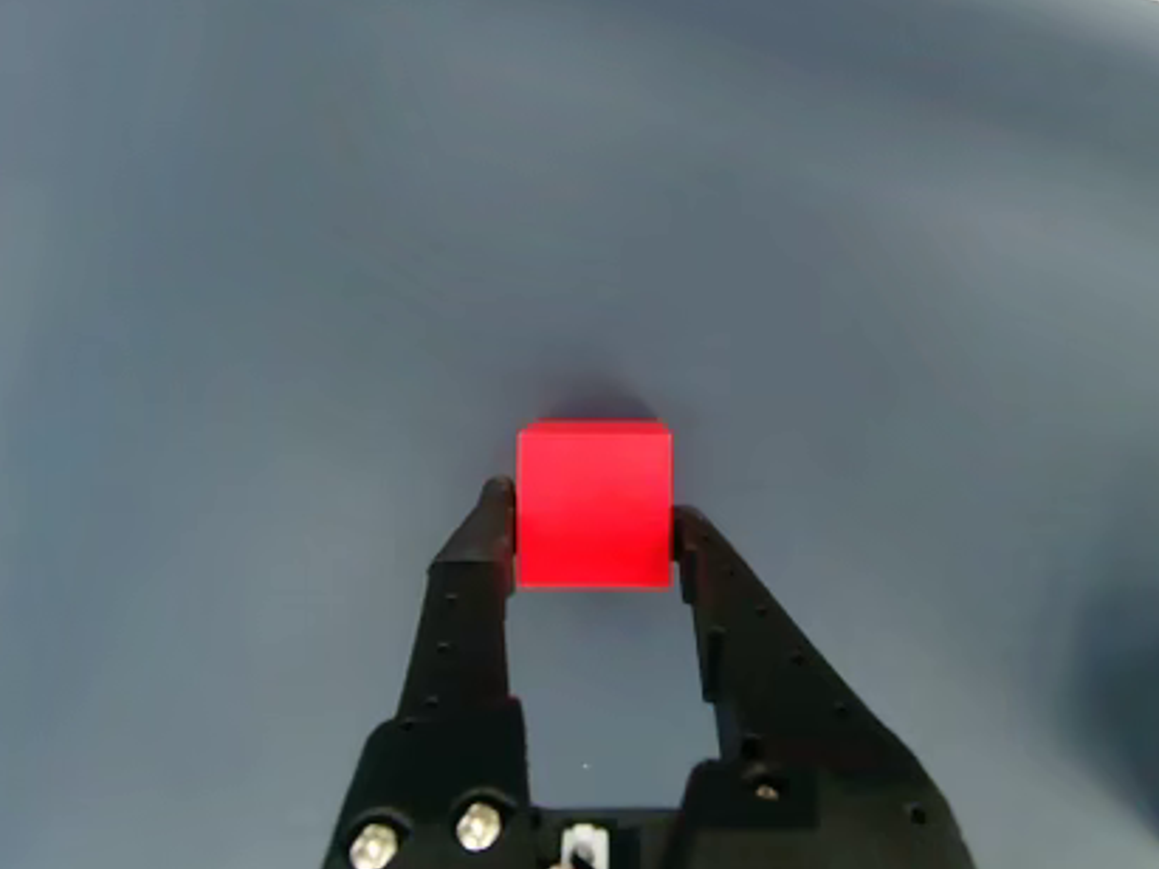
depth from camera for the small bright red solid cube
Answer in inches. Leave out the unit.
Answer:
5.5
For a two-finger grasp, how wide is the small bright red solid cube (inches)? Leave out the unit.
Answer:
1.2
